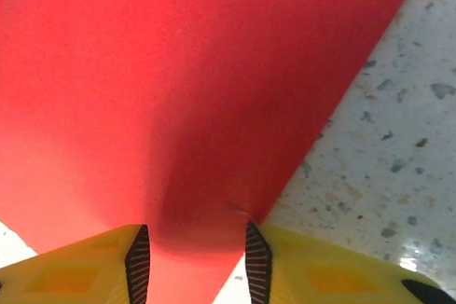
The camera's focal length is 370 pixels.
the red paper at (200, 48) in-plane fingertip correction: 0.0 in to the right, 1.8 in up
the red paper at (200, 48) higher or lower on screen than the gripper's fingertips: higher
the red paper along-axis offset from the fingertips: 0.7 in
